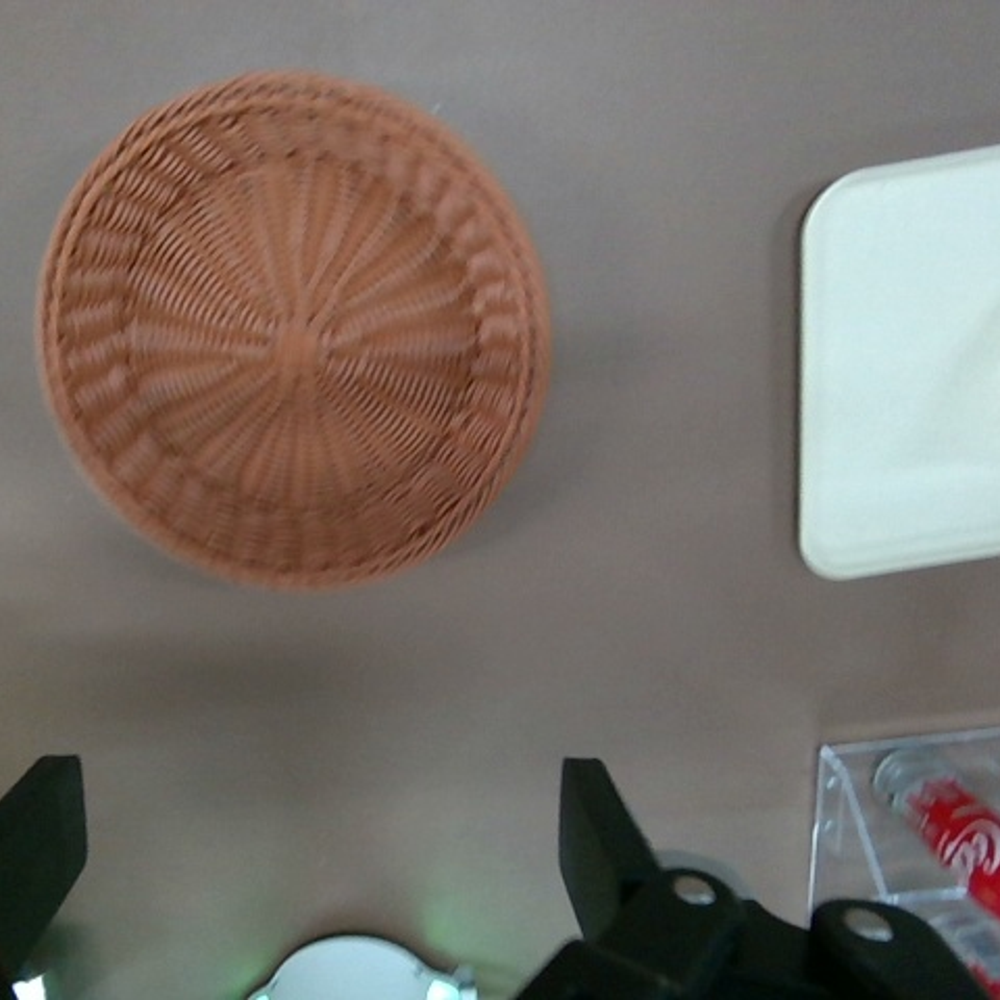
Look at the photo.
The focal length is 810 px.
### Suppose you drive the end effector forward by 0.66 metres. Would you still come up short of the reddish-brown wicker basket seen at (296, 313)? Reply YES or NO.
NO

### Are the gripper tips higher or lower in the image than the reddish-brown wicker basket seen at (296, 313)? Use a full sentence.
The gripper tips are lower in the image.

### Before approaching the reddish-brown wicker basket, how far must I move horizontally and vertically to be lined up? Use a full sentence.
Relative to where the gripper currently aims, the reddish-brown wicker basket lies 0.04 metres to the left and 0.12 metres up.

